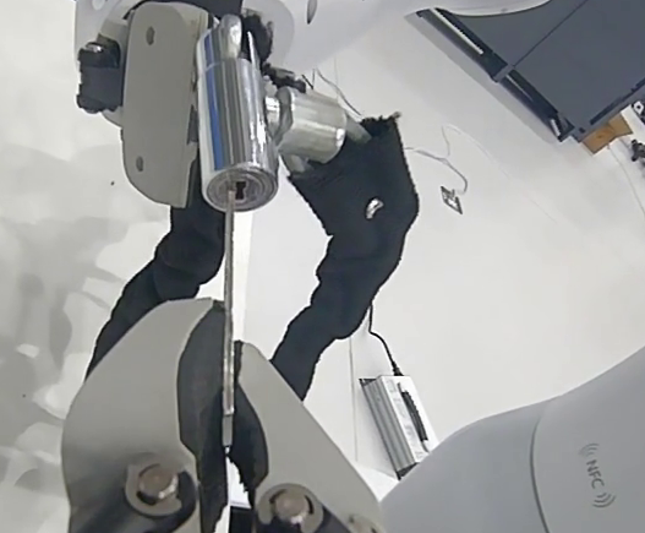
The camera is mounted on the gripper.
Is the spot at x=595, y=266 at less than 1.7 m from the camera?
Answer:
nope
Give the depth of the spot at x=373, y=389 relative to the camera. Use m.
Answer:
around 1.6 m
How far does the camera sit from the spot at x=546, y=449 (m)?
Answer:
around 0.4 m
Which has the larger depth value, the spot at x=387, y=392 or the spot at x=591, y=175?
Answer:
the spot at x=591, y=175
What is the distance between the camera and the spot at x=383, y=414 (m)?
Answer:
around 1.5 m
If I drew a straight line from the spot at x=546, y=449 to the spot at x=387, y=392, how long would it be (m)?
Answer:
around 1.2 m
